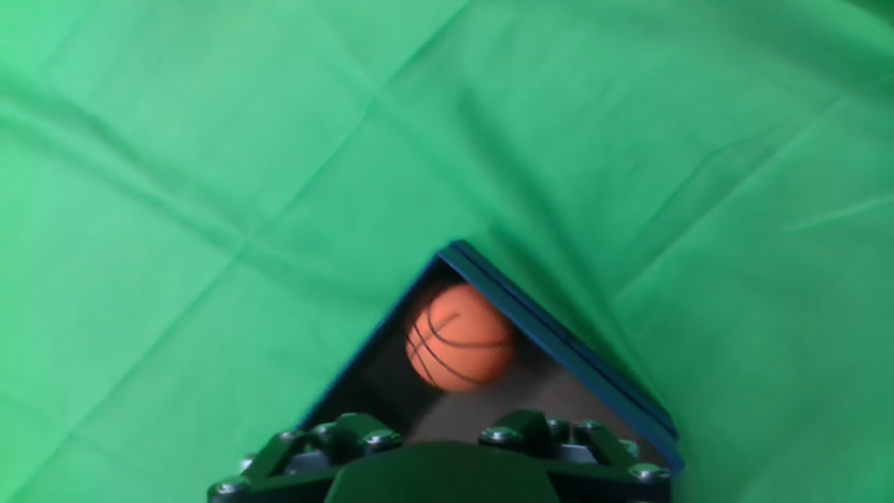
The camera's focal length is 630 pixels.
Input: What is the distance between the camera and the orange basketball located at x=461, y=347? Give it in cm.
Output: 31.3 cm
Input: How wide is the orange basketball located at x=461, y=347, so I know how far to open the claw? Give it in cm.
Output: 5.1 cm
